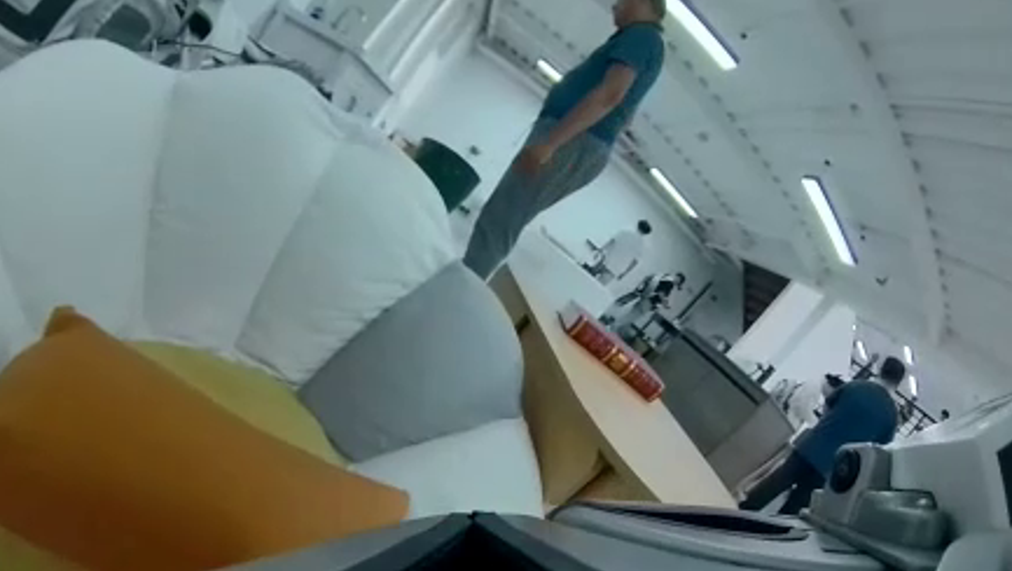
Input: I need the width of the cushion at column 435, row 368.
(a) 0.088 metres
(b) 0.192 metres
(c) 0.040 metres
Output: b
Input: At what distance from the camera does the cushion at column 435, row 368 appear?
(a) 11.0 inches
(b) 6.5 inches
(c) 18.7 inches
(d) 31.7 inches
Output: c
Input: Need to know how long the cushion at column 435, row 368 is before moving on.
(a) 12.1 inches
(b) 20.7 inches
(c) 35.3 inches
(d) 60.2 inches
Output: a
